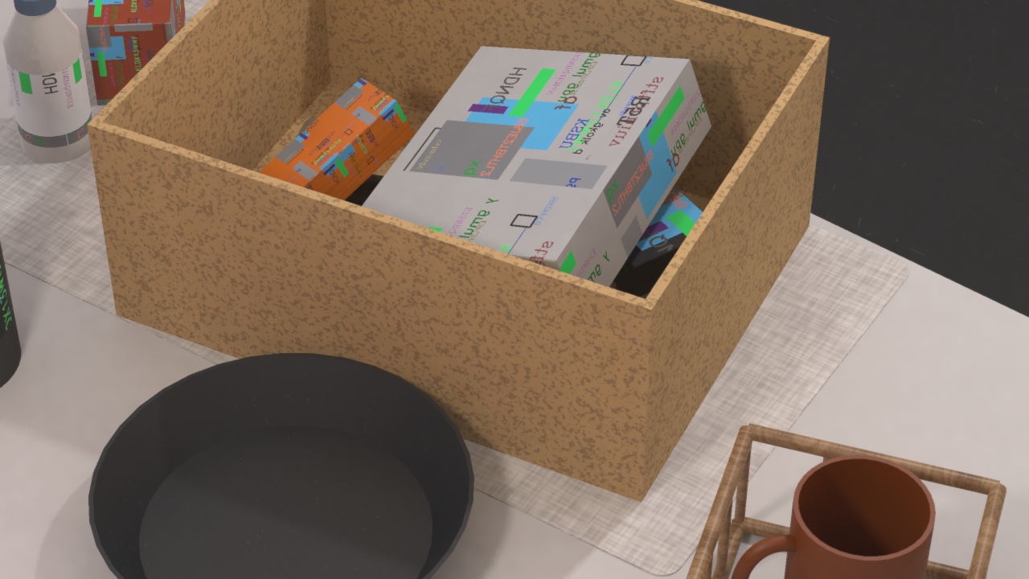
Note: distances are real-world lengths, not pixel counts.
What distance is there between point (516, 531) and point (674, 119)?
0.298 metres

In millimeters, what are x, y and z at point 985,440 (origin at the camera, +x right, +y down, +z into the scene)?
(312, 100, 1599)

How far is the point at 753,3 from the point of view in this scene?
3.361 metres

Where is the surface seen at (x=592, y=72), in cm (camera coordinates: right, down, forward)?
(5.3, -14.8, 164.9)

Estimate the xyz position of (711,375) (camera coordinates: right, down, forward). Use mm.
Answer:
(133, 58, 1625)

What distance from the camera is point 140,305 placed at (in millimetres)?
1667

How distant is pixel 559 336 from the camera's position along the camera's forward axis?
1.493 m

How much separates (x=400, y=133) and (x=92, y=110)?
0.925 feet

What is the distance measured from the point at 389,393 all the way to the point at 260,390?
8.7cm

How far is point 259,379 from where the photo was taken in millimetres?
1595

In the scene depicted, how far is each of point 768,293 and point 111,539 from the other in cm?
50.0

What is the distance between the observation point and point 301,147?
169.5 cm

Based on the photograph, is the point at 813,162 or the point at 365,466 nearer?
the point at 365,466

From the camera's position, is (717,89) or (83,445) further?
(717,89)

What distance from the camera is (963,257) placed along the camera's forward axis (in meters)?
2.973

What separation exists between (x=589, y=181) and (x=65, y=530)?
0.402 meters

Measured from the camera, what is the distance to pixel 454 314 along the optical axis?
5.000 ft

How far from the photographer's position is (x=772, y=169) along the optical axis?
1.605 m

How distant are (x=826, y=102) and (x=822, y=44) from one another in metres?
1.581

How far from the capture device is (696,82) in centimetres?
163.7

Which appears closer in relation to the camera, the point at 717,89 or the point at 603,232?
the point at 603,232
